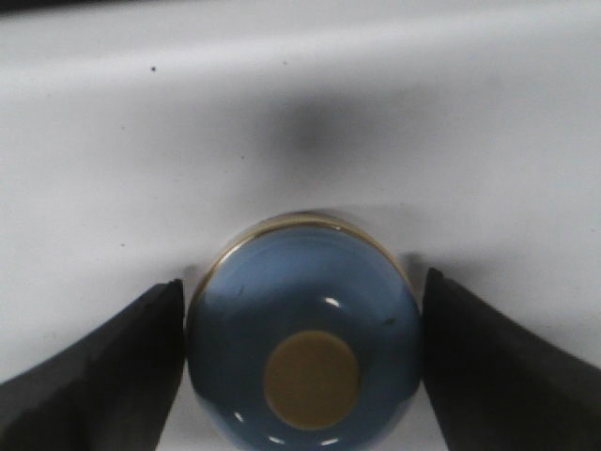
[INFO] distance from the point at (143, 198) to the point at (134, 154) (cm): 1.3
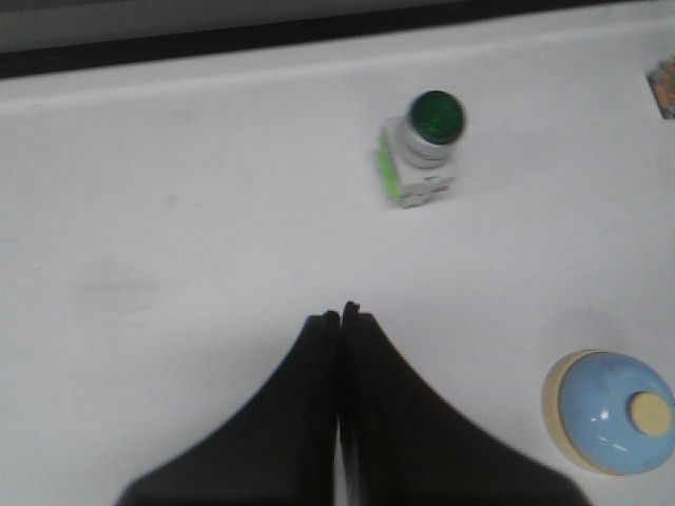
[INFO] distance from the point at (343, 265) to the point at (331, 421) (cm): 19.2
